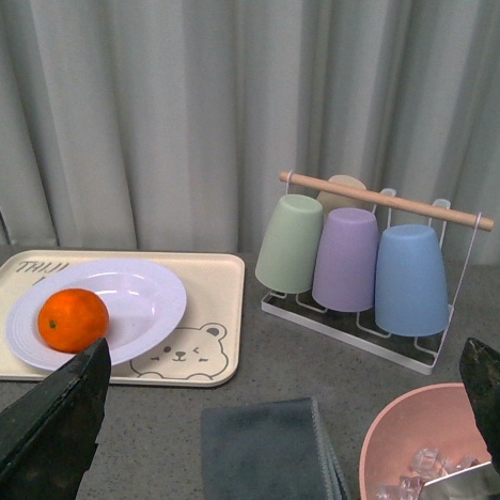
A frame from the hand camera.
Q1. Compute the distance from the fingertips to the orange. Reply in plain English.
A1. The separation between the fingertips and the orange measures 42 centimetres.

